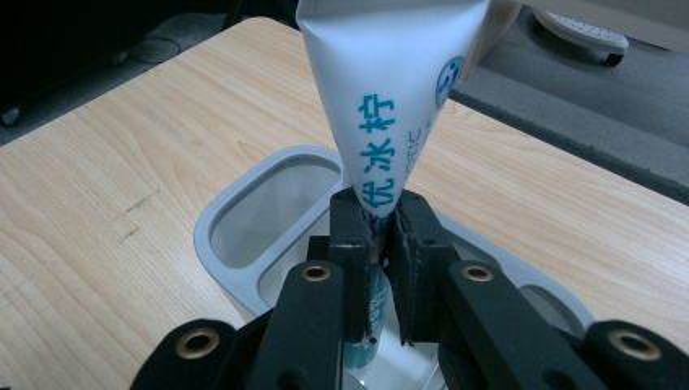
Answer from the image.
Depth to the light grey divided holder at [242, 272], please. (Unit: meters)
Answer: Roughly 0.130 meters
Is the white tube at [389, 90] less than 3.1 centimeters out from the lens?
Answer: No
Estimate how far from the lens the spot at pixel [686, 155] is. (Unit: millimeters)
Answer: Roughly 1174 millimeters
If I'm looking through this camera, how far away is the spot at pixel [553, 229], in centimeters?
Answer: Roughly 28.0 centimeters
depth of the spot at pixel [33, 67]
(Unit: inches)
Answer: Roughly 43.4 inches
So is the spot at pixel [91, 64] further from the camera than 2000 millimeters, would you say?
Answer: No
